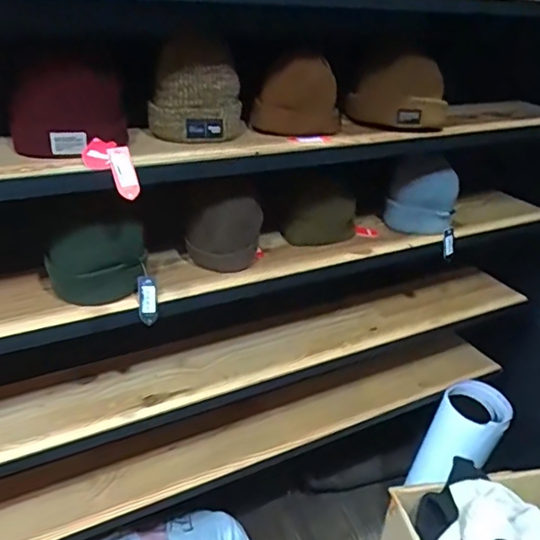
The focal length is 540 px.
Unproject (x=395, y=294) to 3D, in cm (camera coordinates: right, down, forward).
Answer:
(31.1, 6.2, 134.8)

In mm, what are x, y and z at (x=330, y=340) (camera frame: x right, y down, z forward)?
(128, 149, 1152)

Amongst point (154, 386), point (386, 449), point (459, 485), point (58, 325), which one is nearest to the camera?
point (58, 325)

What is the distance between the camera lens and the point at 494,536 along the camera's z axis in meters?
0.831

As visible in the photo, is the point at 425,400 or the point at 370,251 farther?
the point at 425,400

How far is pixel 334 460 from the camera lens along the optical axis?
1.811 m

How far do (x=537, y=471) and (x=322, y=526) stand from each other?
0.872 meters

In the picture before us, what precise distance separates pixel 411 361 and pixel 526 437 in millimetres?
326

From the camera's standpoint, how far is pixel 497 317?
1438 millimetres

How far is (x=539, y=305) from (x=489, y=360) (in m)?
0.216

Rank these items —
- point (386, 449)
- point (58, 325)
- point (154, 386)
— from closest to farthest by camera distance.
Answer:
1. point (58, 325)
2. point (154, 386)
3. point (386, 449)

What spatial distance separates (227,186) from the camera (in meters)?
0.831

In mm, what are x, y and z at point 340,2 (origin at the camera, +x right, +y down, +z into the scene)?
(118, -447, 908)

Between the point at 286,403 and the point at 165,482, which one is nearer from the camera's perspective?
the point at 165,482

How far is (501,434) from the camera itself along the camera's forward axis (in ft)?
4.220

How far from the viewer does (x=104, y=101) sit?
756 millimetres

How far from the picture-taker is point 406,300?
1.328m

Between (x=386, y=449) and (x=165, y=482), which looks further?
(x=386, y=449)

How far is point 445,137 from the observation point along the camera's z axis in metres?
0.970

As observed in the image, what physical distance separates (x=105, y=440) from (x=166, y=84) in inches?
23.39

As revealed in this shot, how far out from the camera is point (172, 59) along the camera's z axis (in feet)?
2.481

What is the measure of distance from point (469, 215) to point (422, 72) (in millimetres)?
394

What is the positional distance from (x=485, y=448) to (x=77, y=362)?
95.2cm
